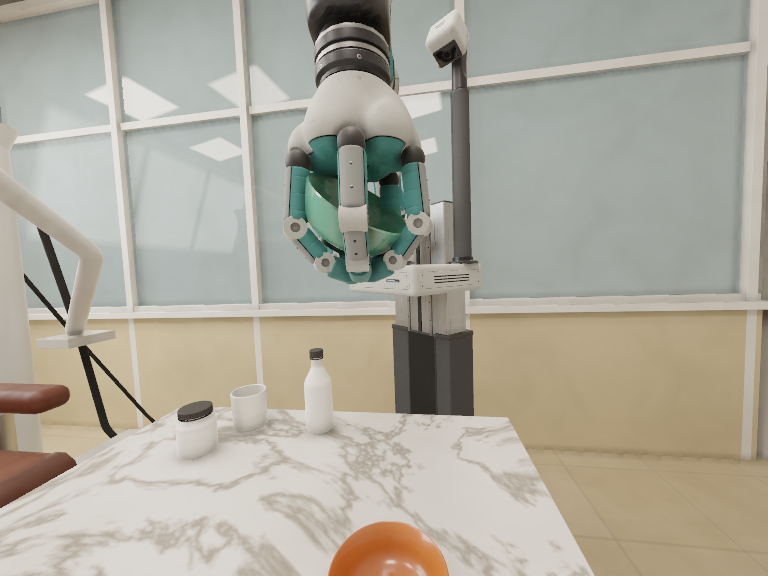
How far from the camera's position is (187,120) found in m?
1.994

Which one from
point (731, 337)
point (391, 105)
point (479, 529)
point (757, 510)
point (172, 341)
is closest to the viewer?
point (391, 105)

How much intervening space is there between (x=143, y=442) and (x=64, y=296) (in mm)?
1233

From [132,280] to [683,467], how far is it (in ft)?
12.048

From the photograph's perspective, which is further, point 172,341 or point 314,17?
point 172,341

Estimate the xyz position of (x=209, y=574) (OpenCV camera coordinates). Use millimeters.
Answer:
(-206, 338, 341)

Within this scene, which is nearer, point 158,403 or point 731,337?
point 731,337

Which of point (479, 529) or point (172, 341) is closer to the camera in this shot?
point (479, 529)

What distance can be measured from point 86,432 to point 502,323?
310.1 cm

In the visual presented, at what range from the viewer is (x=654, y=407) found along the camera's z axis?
5.463 ft

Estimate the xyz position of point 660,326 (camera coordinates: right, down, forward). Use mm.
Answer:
(1560, 217, 1633)

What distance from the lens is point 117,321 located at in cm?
215.5

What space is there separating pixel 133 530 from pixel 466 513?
0.468m

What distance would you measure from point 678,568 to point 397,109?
179.3cm

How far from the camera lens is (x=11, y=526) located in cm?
41.9

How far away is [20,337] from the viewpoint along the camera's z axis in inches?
48.34

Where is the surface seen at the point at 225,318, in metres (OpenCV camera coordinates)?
(-1.108, 0.213, 2.024)

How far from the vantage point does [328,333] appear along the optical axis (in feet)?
6.304

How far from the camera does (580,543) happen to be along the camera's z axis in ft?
3.836

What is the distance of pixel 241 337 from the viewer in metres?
2.016

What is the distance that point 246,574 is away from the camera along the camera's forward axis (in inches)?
13.37

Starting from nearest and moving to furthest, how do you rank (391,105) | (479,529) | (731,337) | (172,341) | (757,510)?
1. (391,105)
2. (479,529)
3. (757,510)
4. (731,337)
5. (172,341)

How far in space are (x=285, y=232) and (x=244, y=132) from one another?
2.142 m
